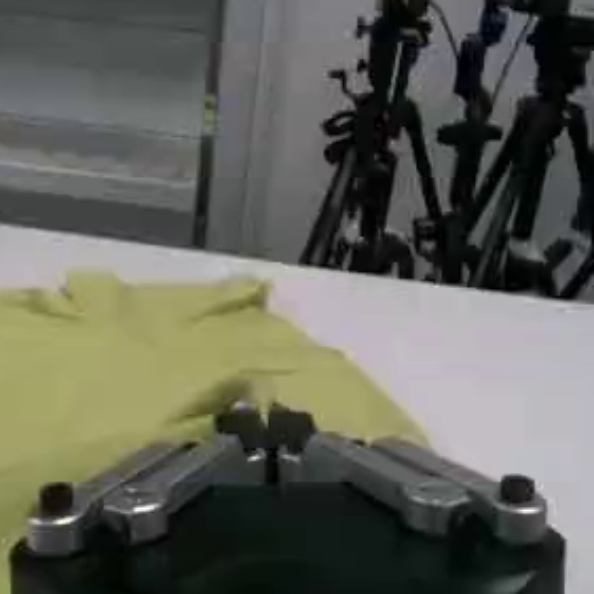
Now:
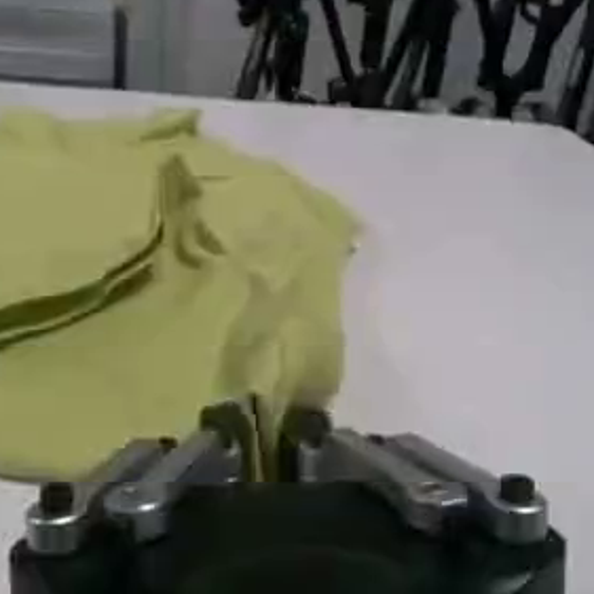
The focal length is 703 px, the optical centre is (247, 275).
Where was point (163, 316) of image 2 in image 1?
out of view
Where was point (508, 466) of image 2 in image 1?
out of view
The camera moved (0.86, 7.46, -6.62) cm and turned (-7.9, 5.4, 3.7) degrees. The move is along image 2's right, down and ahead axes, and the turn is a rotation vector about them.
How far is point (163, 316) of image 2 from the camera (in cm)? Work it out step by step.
Same point in image 1: out of view, so can't triangulate
Depth by eye ≈ 29.5 cm
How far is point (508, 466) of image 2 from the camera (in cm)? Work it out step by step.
Same point in image 1: out of view, so can't triangulate
Depth by eye ≈ 24.3 cm
